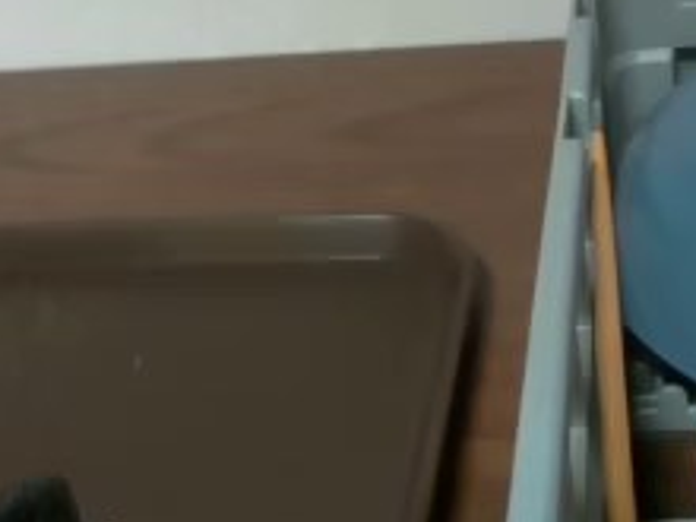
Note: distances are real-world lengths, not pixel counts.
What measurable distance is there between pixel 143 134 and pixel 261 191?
0.104 m

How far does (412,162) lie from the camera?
50.9 centimetres

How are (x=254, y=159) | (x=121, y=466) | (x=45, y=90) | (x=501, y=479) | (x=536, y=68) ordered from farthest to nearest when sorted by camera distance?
(x=45, y=90), (x=536, y=68), (x=254, y=159), (x=121, y=466), (x=501, y=479)

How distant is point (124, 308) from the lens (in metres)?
0.444

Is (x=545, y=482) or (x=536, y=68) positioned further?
(x=536, y=68)

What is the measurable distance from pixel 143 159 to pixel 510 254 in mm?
221

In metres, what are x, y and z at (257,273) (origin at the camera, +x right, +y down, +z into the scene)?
(-0.035, 0.005, 0.446)

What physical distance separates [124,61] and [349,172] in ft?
0.749

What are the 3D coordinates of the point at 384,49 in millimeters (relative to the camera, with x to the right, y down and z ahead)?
(23, -130, 631)

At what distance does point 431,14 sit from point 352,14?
48 millimetres

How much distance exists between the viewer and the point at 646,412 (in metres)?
0.316

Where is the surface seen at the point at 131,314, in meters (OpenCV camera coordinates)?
(-0.083, 0.020, 0.439)

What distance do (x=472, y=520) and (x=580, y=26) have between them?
0.176 m

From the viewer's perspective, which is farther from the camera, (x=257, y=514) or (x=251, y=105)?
(x=251, y=105)

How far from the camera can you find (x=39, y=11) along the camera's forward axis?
0.666 metres

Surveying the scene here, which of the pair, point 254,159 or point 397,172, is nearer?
point 397,172

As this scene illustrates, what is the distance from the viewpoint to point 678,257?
26.0 centimetres

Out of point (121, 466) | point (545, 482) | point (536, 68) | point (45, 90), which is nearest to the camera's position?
point (545, 482)

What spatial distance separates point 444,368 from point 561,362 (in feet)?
0.505

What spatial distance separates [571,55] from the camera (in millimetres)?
344

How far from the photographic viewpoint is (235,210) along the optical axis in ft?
1.641

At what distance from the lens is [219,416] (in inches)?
14.89

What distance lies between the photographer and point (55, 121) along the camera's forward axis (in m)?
0.617
